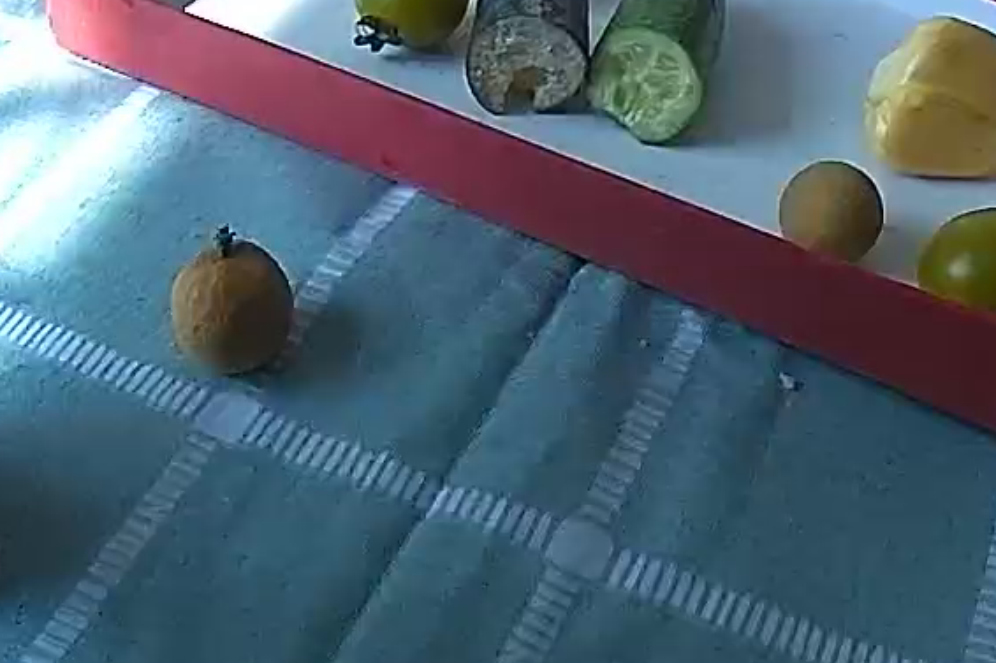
Q1. Which side edge of the frame is the small brown kiwi-like fruit located at (234,292) closest to: left or right?
A1. left

Q2. If you traced a finger across the picture starting from its right side, would it hit the cucumber located at (655,53) after the small brown kiwi-like fruit located at (234,292)?
A2. no

Q3. If an object sitting exactly at the photo's centre swapped places with the cucumber located at (655,53), which way would the cucumber located at (655,53) move, left or right?
A3. left

